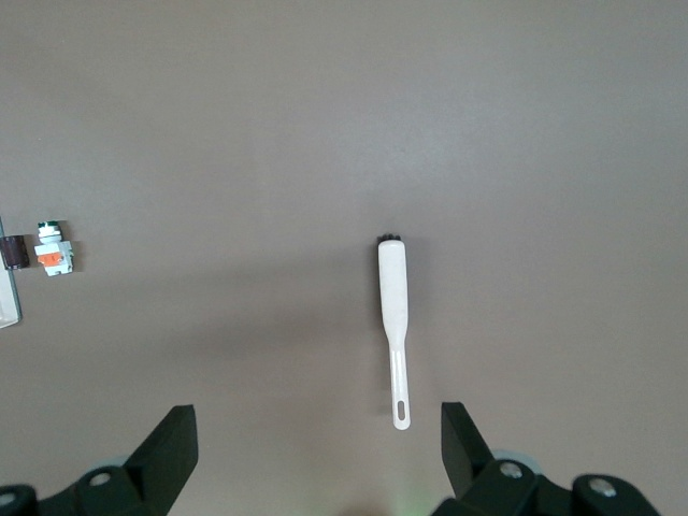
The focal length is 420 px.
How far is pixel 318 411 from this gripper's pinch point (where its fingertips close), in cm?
57.9

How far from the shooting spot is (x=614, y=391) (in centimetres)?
68.4

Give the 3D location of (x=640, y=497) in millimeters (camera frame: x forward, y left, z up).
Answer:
(97, -69, -56)

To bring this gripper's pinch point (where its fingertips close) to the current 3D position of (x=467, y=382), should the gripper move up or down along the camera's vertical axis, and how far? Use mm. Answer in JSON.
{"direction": "down", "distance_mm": 144}

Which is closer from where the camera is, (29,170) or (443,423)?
(443,423)

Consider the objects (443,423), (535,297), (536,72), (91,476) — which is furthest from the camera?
(535,297)

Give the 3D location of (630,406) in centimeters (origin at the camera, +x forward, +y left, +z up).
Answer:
(68.7, -47.4, -24.6)

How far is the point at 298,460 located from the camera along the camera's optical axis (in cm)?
72.1

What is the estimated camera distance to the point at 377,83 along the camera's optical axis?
2.047 feet

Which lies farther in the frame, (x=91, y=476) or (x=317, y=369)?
(x=317, y=369)

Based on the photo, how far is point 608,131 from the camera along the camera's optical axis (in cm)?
62.6

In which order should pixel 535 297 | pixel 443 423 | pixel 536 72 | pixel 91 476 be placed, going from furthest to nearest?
pixel 535 297
pixel 536 72
pixel 443 423
pixel 91 476

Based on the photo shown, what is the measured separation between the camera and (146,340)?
27.38 inches

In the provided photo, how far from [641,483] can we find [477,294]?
441 mm

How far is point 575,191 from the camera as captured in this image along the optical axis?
2.101 ft

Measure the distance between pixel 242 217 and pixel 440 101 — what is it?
13.91 inches

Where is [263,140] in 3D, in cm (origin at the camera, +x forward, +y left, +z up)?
(64.2, 12.8, 18.5)

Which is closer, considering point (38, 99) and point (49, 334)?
point (38, 99)

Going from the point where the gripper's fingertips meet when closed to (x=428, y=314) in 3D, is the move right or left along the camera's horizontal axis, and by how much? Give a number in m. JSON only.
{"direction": "right", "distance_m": 0.143}

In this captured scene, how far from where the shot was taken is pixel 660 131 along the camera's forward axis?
624 millimetres

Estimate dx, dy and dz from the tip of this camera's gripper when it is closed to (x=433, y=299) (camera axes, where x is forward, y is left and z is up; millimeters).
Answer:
(508, -151, -4)

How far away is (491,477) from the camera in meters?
0.102

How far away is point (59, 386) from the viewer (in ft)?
2.333

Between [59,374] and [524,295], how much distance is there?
0.792m

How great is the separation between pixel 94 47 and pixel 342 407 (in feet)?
2.273

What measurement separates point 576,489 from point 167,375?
719mm

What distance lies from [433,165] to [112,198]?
51.2 centimetres
